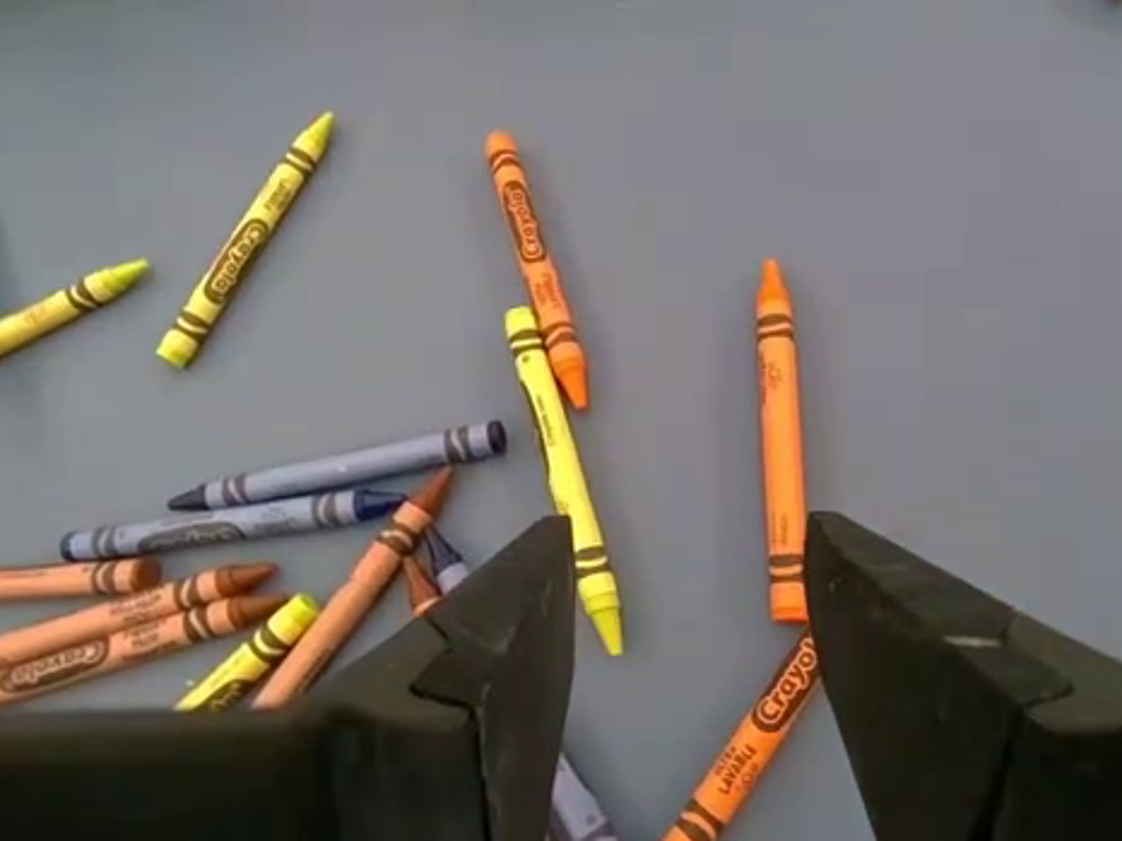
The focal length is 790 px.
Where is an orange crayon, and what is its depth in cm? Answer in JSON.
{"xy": [352, 601], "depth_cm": 18.7}
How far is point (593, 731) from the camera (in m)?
0.173
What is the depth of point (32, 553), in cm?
20.9
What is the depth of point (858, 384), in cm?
19.3
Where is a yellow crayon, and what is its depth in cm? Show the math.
Pixel: (564, 471)
Edges: (515, 307), (617, 654)
Size in the image = √((617 - 515)² + (654 - 307)²) = 362 px
Physical size ≈ 9.1 cm
Depth = focal length · physical size / size in the image = 790 · 9.1 / 362 = 19.9 cm
